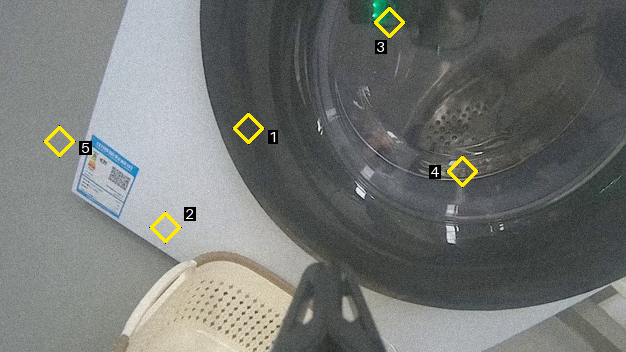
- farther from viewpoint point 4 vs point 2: point 2
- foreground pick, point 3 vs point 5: point 3
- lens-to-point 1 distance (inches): 16.1
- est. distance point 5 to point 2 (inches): 10.2
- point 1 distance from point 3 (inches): 6.9
